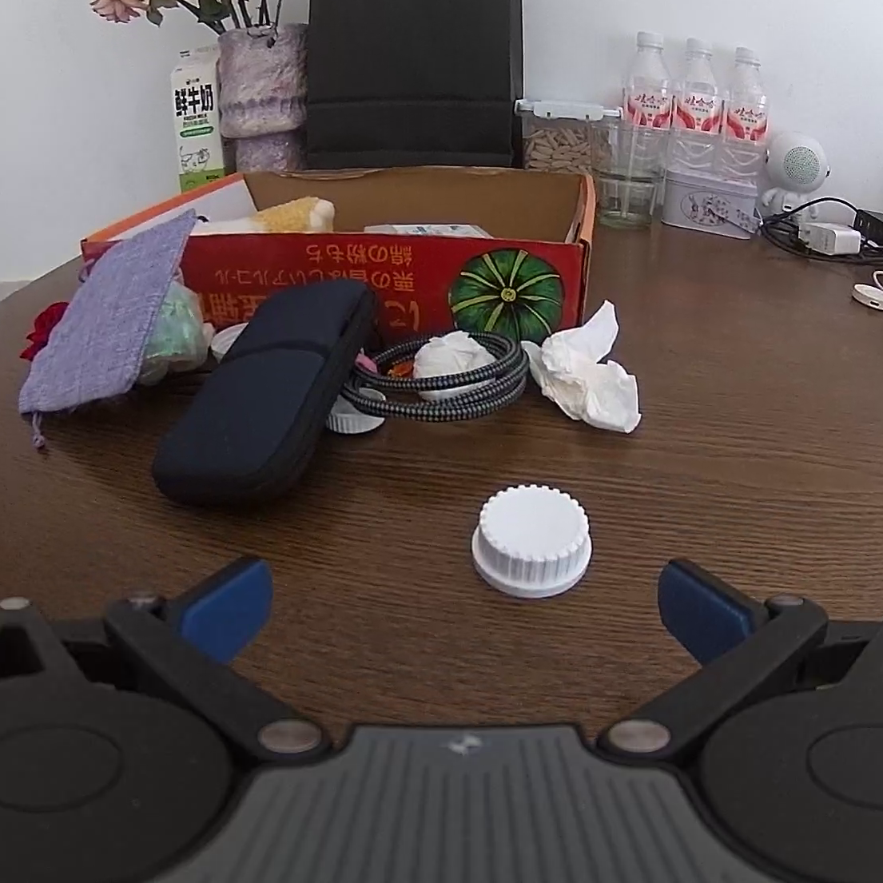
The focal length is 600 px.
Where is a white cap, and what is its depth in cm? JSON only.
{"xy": [530, 545], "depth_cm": 19.0}
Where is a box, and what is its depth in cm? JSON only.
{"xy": [512, 282], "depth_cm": 29.7}
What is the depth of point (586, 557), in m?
0.197
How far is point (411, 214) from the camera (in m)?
0.514
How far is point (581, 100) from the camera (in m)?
0.683
